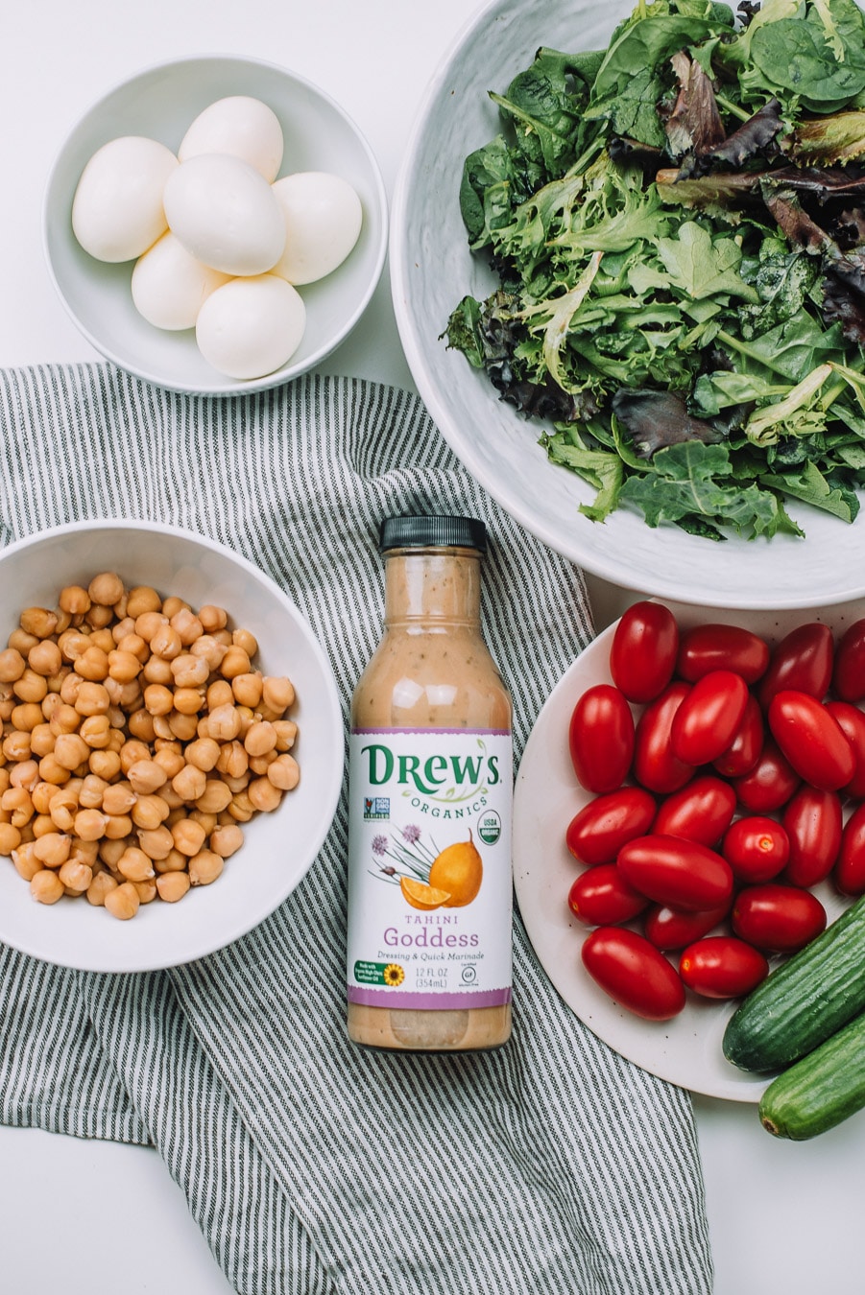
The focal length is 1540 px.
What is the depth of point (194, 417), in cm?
59.4
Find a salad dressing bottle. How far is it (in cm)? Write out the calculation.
Position in the image: (429, 805)
Endpoints: (429, 1049), (433, 517)
Size in pixels = sqrt((433 - 429)^2 + (1049 - 517)^2) = 532 px
Physical size ≈ 18.8 cm
Depth = focal length * physical size / size in pixels = 1540 * 18.8 / 532 = 54.4 cm
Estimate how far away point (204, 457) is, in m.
0.592
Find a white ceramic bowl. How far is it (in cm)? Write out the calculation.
Position in the image: (167, 123)
Endpoints: (80, 328), (339, 107)
Size in pixels = sqrt((339 - 80)^2 + (328 - 107)^2) = 340 px
Physical size ≈ 12.8 cm
Depth = focal length * physical size / size in pixels = 1540 * 12.8 / 340 = 58.0 cm
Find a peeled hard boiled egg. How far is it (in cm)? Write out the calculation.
Position in the image: (122, 197)
Endpoints: (99, 259), (145, 137)
Size in pixels = sqrt((145 - 99)^2 + (259 - 137)^2) = 130 px
Physical size ≈ 4.7 cm
Depth = focal length * physical size / size in pixels = 1540 * 4.7 / 130 = 55.7 cm
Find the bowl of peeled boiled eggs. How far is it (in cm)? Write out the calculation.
Position in the image: (214, 224)
Endpoints: (43, 226), (385, 222)
Size in pixels = sqrt((385 - 43)^2 + (226 - 222)^2) = 342 px
Physical size ≈ 12.6 cm
Depth = focal length * physical size / size in pixels = 1540 * 12.6 / 342 = 56.7 cm
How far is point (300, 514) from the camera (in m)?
0.589
